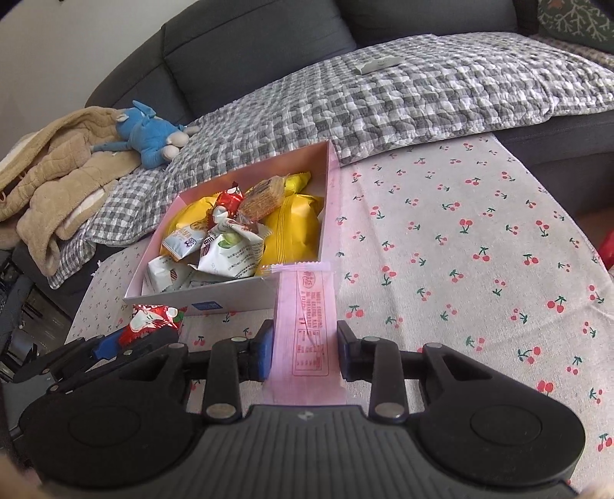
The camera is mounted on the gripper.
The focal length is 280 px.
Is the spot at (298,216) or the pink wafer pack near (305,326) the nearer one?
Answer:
the pink wafer pack near (305,326)
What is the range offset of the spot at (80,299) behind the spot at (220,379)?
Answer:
67.0cm
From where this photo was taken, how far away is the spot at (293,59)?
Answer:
65.7cm
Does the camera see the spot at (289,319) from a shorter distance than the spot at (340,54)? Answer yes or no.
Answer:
yes
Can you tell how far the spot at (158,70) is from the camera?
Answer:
72.9cm
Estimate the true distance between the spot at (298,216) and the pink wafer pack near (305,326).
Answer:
14.2cm
